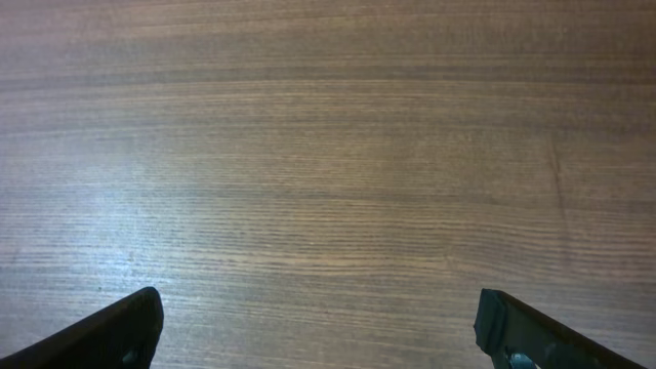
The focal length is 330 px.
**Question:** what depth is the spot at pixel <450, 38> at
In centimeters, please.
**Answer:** It's about 27.3 centimeters away.

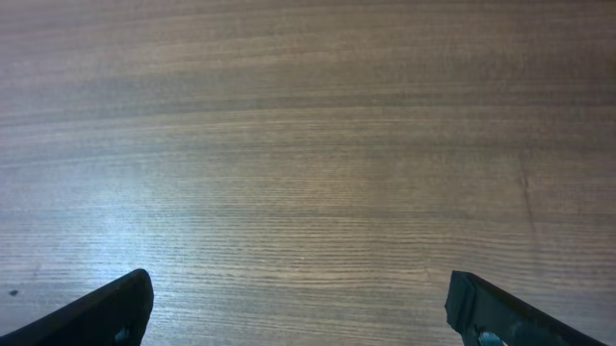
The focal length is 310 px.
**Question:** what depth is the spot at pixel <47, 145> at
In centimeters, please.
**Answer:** It's about 29.8 centimeters away.

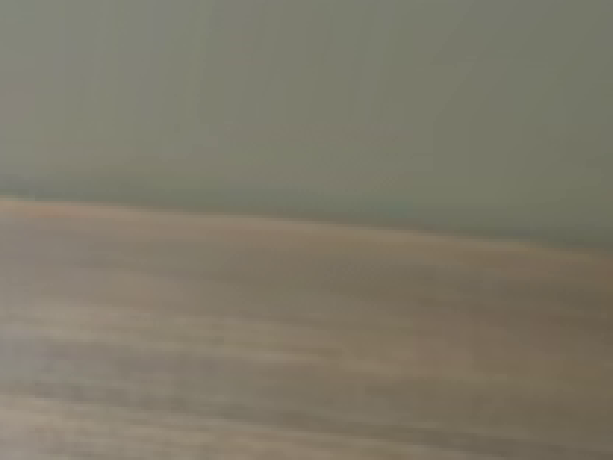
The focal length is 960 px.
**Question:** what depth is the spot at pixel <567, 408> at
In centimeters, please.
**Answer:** It's about 44.5 centimeters away.

